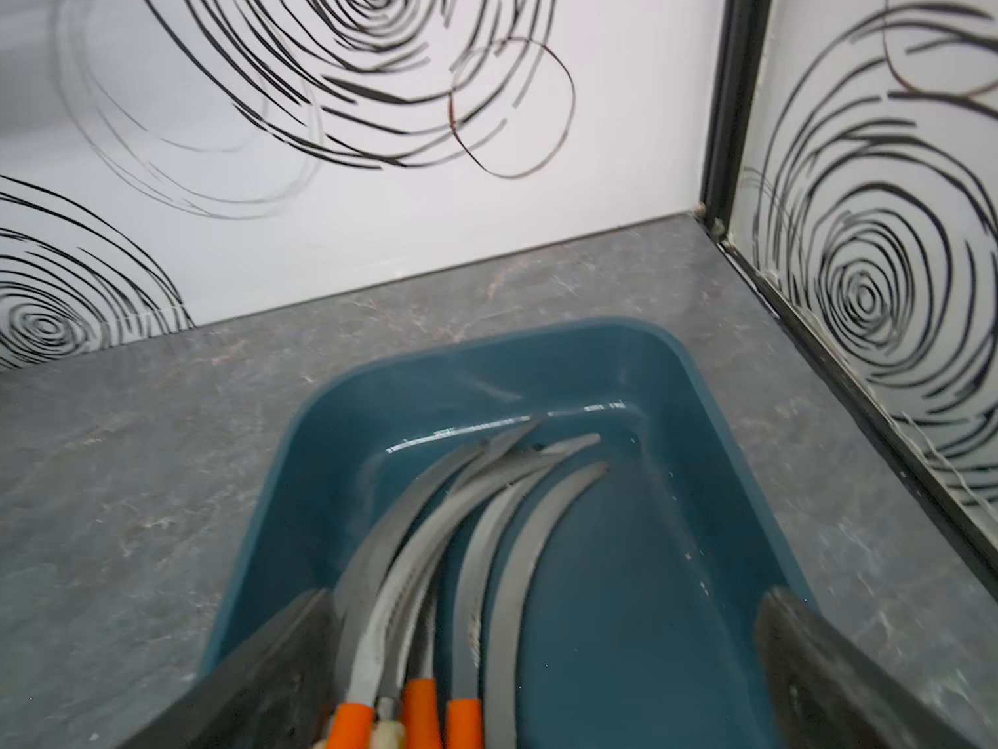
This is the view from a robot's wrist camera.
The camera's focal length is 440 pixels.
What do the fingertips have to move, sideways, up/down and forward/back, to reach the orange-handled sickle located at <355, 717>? Left by 8.1 cm; down by 11.7 cm; forward by 3.9 cm
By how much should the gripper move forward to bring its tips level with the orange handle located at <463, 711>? ~5.2 cm
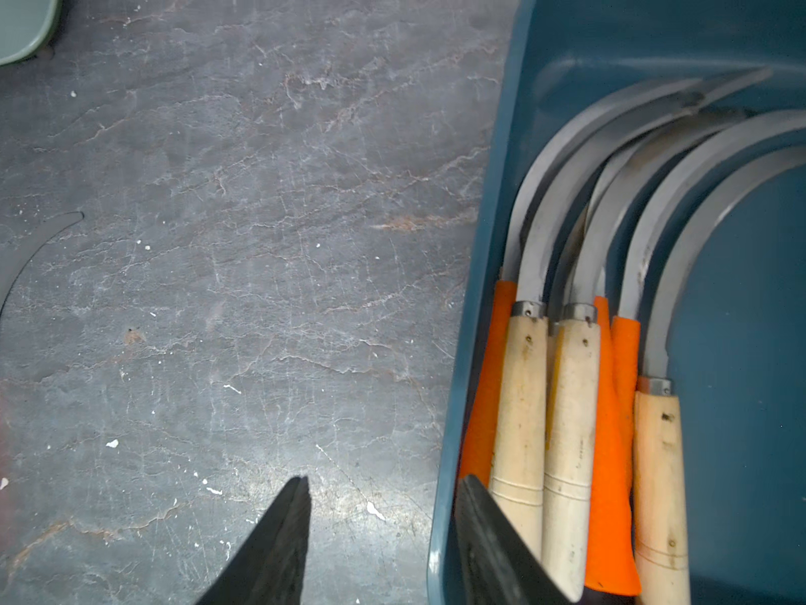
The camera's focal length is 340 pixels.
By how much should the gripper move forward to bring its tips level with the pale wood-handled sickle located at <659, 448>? ~7.1 cm
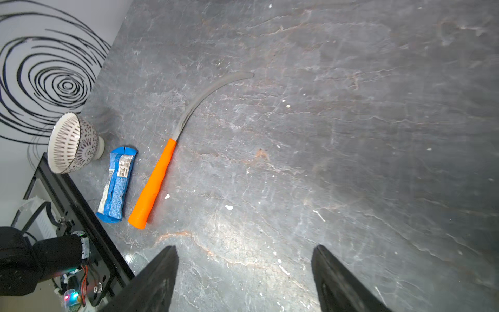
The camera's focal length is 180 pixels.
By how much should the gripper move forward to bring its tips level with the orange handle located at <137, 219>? ~14.3 cm
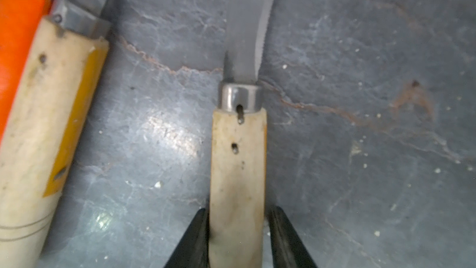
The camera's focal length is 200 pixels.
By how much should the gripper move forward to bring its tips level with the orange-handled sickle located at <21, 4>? ~2.0 cm
